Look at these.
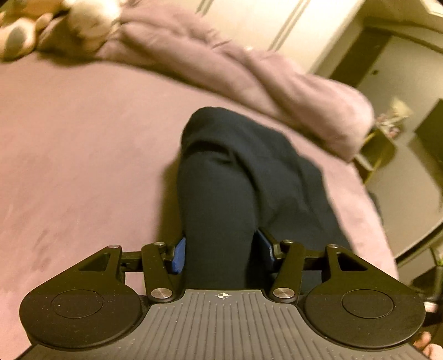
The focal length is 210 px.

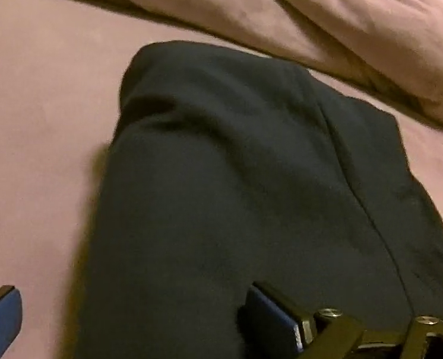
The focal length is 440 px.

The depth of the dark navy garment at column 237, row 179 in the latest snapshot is 8.5 inches.
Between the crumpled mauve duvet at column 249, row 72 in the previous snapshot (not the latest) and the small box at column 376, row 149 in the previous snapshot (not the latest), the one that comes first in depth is the crumpled mauve duvet.
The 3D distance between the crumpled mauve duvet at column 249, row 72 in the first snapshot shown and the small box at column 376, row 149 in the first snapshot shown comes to 81.0 inches.
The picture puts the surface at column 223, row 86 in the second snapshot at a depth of 10.4 inches.
